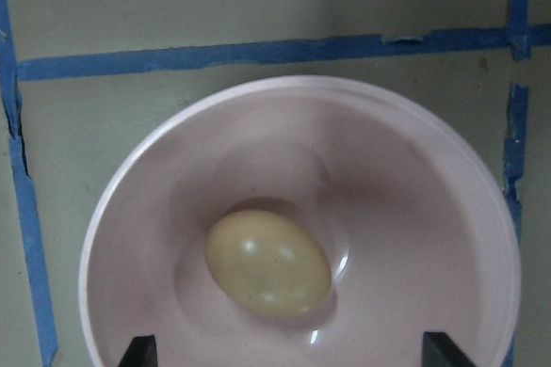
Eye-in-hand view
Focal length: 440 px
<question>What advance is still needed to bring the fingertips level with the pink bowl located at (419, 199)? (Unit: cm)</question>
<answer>2.4 centimeters</answer>
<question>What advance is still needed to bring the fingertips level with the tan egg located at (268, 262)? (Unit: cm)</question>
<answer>2.3 centimeters</answer>
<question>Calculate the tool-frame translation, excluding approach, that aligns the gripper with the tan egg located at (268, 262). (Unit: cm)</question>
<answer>0.6 centimeters left and 2.5 centimeters up</answer>
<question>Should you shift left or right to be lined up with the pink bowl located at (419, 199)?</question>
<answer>Right</answer>
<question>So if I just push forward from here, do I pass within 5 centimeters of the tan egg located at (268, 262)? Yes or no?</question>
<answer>Yes</answer>
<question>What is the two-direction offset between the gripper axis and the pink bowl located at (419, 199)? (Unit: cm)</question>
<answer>5.5 centimeters right and 5.1 centimeters up</answer>
